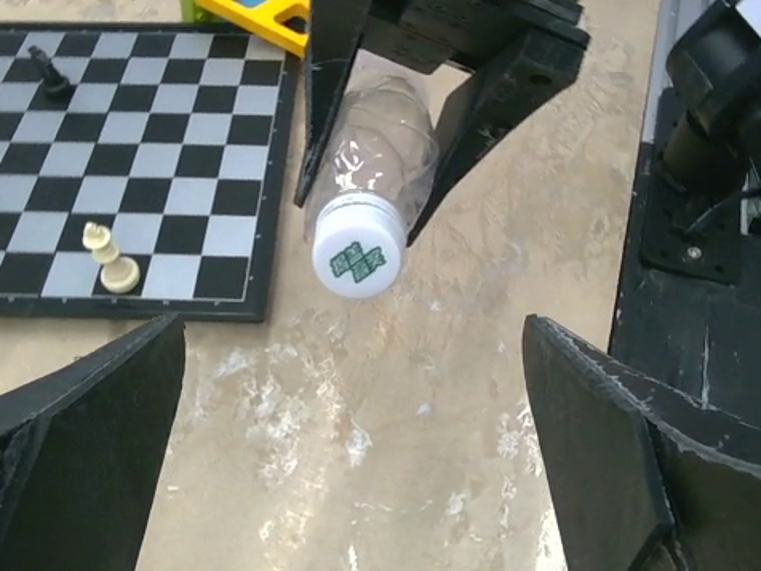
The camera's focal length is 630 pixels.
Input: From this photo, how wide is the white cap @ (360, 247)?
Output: 3 cm.
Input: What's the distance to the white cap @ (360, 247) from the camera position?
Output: 20 cm.
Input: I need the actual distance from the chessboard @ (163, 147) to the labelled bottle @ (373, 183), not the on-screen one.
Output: 34 cm.
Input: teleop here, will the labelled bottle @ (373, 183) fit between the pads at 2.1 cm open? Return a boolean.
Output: False
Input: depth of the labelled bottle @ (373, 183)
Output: 22 cm.
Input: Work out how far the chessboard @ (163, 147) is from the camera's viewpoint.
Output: 51 cm.
